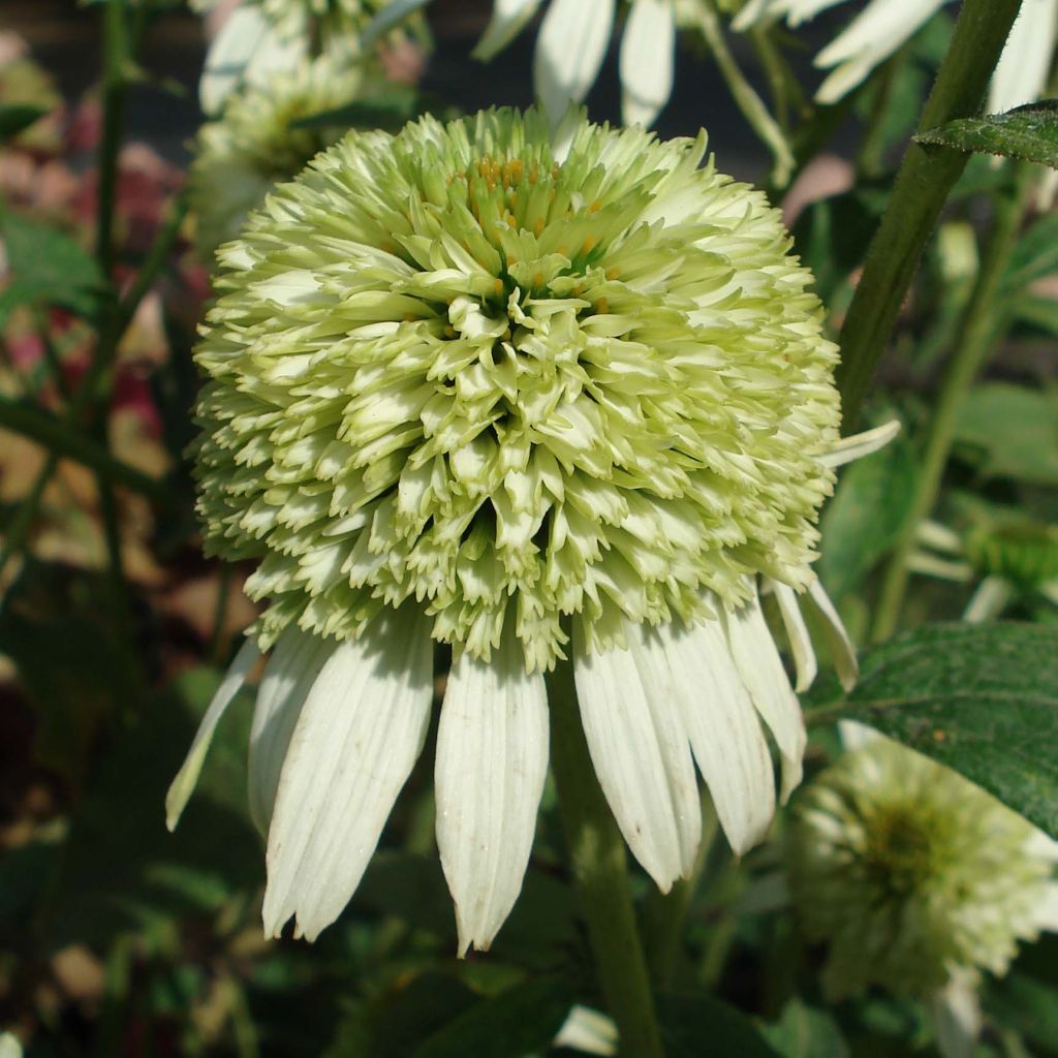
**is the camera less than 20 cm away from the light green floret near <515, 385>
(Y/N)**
Y.

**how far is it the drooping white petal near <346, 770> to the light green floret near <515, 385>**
3.3 cm.

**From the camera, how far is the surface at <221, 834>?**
24.2 cm.

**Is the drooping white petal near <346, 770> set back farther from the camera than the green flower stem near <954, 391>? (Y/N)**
N.

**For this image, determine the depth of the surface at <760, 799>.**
15.8 cm.

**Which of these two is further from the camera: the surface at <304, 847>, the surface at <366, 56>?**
The surface at <366, 56>.

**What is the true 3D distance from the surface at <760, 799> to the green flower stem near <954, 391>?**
9.4 cm.

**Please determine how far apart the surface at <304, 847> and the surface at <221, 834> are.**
9.5 cm.

